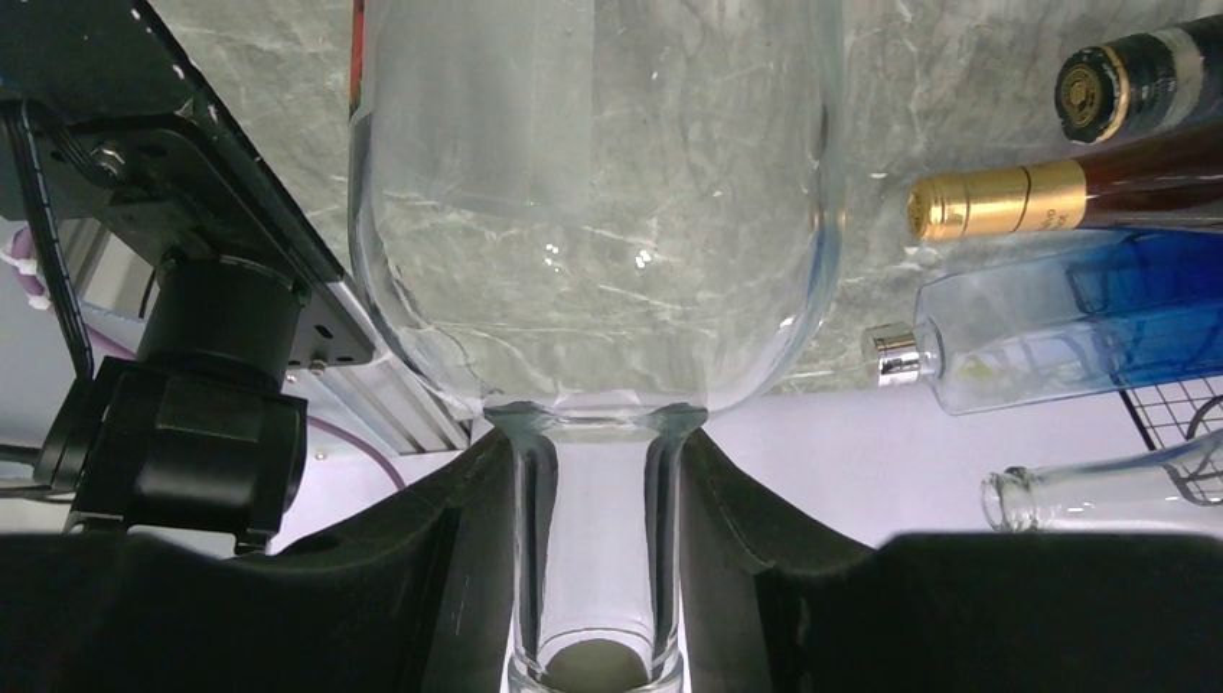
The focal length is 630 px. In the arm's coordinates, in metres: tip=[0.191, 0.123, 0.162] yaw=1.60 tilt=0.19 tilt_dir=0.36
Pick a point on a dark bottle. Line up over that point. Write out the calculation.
Dark bottle: pixel (1140, 83)
Spot straight below the gripper: (598, 422)
Offset right in the picture ≈ 0.160 m
Offset up in the picture ≈ 0.021 m
Picture right, in the arm's axes = (cos(yaw), sin(yaw)) = (cos(1.60), sin(1.60)) = (-0.029, 1.000)
Picture up, in the arm's axes = (-sin(yaw), cos(yaw)) = (-1.000, -0.029)
Move = offset right × picture right + offset up × picture up = 0.160 × (-0.029, 1.000) + 0.021 × (-1.000, -0.029) = (-0.026, 0.159) m
Goal = tip + move = (0.191, 0.123) + (-0.026, 0.159) = (0.165, 0.282) m
Length of the move = √((-0.026)² + 0.159²) = 0.161 m
Lined up to begin with (within 0.02 m)? 0.161 ≥ 0.02, so no
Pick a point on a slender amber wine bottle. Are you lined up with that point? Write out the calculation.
Slender amber wine bottle: pixel (1144, 184)
Spot straight below the gripper: (598, 422)
Offset right in the picture ≈ 0.225 m
Offset up in the picture ≈ -0.049 m, after correcting for the viewing angle (in raw pixels, the point is above the landing spot)
Picture right, in the arm's axes = (cos(yaw), sin(yaw)) = (cos(1.60), sin(1.60)) = (-0.029, 1.000)
Picture up, in the arm's axes = (-sin(yaw), cos(yaw)) = (-1.000, -0.029)
Move = offset right × picture right + offset up × picture up = 0.225 × (-0.029, 1.000) + (-0.049) × (-1.000, -0.029) = (0.042, 0.226) m
Goal = tip + move = (0.191, 0.123) + (0.042, 0.226) = (0.233, 0.349) m
Length of the move = √(0.042² + 0.226²) = 0.230 m
Lined up (within 0.02 m)? 0.230 ≥ 0.02, so no
